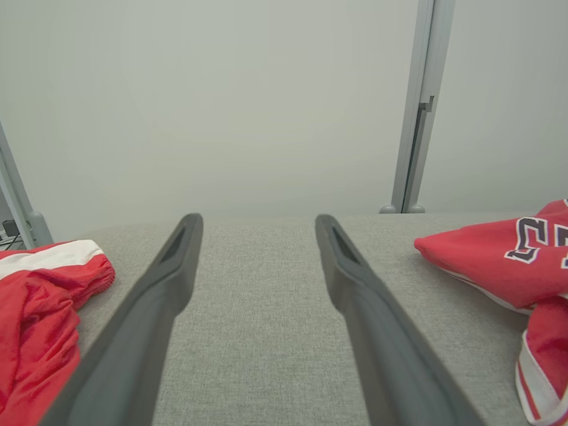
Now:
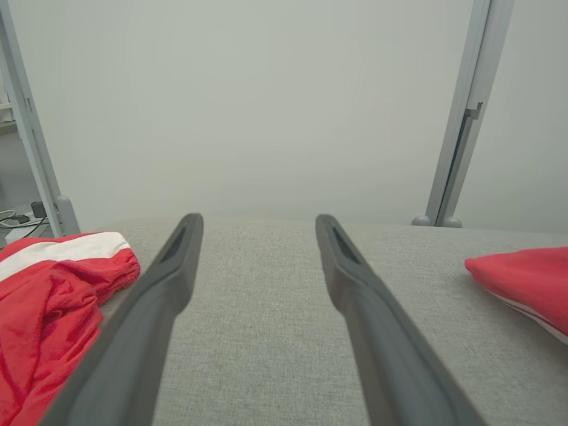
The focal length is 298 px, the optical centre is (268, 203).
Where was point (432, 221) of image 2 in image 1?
[397, 209]
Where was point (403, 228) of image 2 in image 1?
[365, 217]
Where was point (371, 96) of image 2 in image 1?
[332, 95]
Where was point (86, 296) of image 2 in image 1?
[62, 299]
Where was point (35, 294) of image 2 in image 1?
[11, 301]
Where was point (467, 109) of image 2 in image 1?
[421, 103]
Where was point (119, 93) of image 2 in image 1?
[86, 104]
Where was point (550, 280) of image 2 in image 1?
[483, 250]
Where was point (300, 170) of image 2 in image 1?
[271, 170]
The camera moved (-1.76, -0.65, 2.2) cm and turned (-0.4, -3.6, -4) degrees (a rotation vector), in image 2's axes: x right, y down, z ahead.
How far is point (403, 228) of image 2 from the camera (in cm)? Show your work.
In image 1: (365, 217)
Lens distortion: small
With the camera's turn undone = (365, 217) rotated by (0.4, 3.6, 4) degrees = (385, 223)
Shift in x = 385 - 403 = -18 px
Pixels from centre = 385 - 268 = 117 px
Depth = (focal length * move right - pixels from centre * move ahead) / shift = (298 * (-1.76) - 117 * 2.2) / (-18) = (-524.48 - 257.4) / (-18) = -781.88 / (-18) = 43.4 cm
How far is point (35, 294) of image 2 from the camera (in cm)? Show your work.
In image 1: (11, 301)
Lens distortion: too large to triangulate
Estimated depth ~ 21.8 cm
